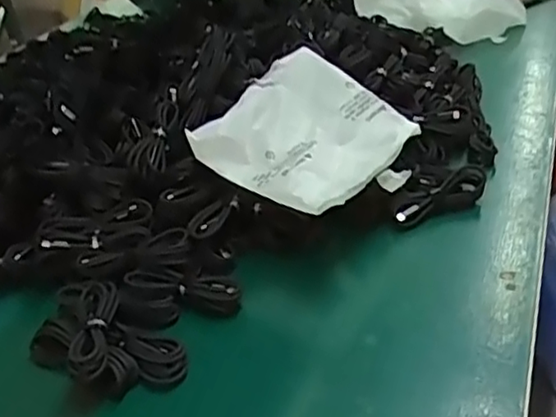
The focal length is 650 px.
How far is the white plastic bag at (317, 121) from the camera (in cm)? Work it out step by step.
Opposite edges: (248, 85), (397, 190)
Physical size ≈ 18.0 cm
Apparent size = √((397 - 248)² + (190 - 85)²) = 182 px
Distance from the camera = focal length · physical size / apparent size = 650 · 18.0 / 182 = 64.3 cm
